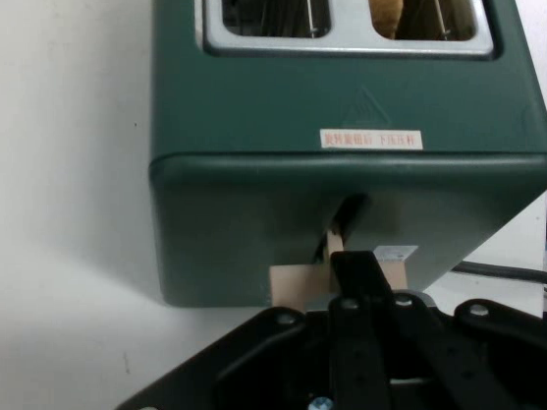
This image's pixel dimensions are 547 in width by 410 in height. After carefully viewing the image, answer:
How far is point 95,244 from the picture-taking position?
31.4 centimetres

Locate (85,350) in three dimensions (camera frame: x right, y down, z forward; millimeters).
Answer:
(-92, 72, 291)

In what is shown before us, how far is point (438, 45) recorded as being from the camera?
0.622ft

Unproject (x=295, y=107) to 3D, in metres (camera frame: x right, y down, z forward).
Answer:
(0.006, -0.029, 0.175)

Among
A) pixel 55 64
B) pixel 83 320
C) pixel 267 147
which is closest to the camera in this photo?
pixel 267 147

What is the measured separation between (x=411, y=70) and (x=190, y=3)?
72 millimetres

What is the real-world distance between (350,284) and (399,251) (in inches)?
2.81

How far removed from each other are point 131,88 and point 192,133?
204mm

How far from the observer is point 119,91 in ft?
1.159

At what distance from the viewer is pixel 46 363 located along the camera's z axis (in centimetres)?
28.7

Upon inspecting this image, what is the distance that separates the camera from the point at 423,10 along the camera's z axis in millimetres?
231

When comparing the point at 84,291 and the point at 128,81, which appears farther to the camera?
the point at 128,81

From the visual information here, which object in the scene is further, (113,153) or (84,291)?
(113,153)

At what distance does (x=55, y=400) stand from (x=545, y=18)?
39.3cm

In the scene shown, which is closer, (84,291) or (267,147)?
(267,147)

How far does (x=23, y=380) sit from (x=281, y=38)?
20.7 centimetres

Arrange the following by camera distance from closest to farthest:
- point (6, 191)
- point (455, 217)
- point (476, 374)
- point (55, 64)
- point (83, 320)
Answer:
point (476, 374) < point (455, 217) < point (83, 320) < point (6, 191) < point (55, 64)

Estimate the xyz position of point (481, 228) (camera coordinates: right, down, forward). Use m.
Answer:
(0.074, 0.008, 0.214)

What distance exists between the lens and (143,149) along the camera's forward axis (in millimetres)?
340

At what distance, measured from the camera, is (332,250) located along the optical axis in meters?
0.205

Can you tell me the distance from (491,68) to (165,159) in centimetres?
10.6

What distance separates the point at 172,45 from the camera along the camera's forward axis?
180 millimetres

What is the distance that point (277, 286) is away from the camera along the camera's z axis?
0.216 m
